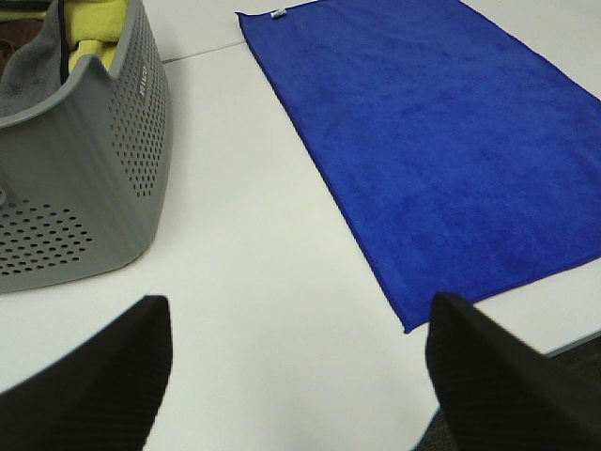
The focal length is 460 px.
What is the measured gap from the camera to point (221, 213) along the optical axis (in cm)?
48.9

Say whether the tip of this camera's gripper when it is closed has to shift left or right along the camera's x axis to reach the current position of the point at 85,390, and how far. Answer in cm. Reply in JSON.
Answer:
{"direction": "left", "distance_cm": 3.4}

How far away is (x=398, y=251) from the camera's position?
434 mm

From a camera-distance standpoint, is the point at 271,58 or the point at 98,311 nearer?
the point at 98,311

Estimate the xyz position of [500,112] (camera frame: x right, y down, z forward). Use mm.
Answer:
(237, -109, 547)

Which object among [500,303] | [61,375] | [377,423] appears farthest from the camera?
[500,303]

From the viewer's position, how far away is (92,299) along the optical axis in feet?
1.428

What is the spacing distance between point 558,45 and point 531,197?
0.939 feet

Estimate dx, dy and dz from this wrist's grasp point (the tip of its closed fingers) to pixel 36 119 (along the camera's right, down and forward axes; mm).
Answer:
(-163, -85, 170)

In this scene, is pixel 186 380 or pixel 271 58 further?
pixel 271 58

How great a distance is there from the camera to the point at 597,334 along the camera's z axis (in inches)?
14.61

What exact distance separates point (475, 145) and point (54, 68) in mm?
441

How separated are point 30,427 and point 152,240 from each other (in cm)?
41.9

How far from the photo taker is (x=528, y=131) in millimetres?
522

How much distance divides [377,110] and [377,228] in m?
0.183

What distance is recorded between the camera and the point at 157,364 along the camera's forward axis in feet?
0.355

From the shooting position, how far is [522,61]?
0.608 m

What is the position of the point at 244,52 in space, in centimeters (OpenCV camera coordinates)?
(-8.1, -22.8, 69.5)

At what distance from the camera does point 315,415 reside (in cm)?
34.8

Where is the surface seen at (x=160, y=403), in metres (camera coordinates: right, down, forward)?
(-0.034, 0.048, 0.114)

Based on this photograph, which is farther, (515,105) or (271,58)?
(271,58)

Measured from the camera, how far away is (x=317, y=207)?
0.481 m

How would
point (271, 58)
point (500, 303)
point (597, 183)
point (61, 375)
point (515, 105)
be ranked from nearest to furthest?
1. point (61, 375)
2. point (500, 303)
3. point (597, 183)
4. point (515, 105)
5. point (271, 58)

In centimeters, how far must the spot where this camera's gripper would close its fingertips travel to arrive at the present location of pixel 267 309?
29.7

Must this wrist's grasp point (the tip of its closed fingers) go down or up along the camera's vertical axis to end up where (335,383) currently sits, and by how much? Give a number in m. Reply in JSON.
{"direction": "down", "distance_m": 0.107}

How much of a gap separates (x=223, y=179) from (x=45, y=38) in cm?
22.1

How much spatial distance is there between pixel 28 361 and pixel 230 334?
174mm
